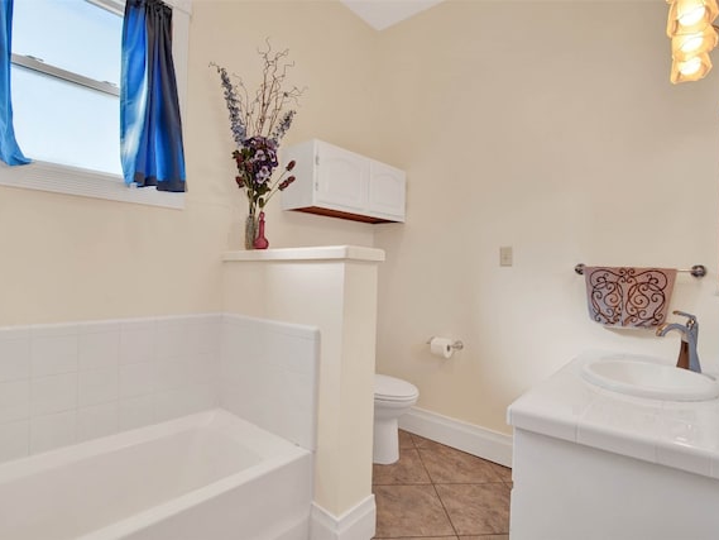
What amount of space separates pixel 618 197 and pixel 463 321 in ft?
3.60

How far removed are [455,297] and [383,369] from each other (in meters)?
0.84

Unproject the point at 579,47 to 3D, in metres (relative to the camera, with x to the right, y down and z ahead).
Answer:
(1.19, -1.20, 1.97)

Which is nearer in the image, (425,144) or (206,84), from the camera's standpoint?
(206,84)

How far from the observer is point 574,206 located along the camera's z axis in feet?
6.43

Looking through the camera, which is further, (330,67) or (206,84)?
(330,67)

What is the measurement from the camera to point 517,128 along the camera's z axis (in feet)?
7.15

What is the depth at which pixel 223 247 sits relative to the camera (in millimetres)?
1989

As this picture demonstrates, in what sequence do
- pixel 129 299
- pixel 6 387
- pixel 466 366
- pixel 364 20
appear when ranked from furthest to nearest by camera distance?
pixel 364 20 > pixel 466 366 > pixel 129 299 > pixel 6 387

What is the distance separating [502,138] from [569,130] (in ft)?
1.22

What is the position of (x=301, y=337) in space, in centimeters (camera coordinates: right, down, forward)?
(-24, 28, 155)

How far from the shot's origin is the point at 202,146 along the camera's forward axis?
1.91 metres

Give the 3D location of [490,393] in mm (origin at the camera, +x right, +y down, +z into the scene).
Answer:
(815, 764, 2259)

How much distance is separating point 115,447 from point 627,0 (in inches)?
123

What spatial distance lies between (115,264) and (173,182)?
43 centimetres

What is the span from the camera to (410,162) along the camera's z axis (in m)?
2.69

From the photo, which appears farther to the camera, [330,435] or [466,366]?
[466,366]

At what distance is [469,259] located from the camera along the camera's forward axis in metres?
2.36

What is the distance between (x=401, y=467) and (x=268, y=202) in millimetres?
1722

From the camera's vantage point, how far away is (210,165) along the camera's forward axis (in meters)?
1.94

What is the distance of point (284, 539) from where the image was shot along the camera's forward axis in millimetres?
1416

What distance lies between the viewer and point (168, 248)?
70.2 inches

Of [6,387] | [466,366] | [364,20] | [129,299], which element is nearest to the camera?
[6,387]
